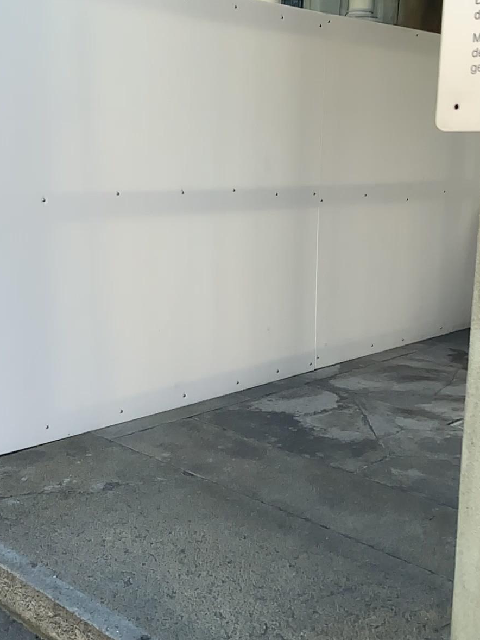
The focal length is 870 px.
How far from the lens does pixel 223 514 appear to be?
3.22 metres

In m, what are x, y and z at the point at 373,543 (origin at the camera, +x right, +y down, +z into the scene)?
(0.46, 0.76, 3.02)

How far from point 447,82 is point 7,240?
2644mm

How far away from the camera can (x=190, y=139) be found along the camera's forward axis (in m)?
4.28

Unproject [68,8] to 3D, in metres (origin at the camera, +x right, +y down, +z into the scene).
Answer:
(-0.73, -1.33, 3.63)

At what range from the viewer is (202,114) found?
4323 mm

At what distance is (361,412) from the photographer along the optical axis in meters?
4.44

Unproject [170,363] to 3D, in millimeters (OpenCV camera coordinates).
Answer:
(-356, 221, 4416)

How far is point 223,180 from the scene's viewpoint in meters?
4.51

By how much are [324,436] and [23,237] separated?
165cm

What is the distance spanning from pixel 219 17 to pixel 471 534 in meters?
3.49

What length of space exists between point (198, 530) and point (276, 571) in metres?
0.38

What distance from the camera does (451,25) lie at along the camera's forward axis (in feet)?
4.22

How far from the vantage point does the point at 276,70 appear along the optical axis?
469 cm

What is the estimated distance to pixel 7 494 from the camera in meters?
3.35

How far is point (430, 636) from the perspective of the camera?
8.09ft
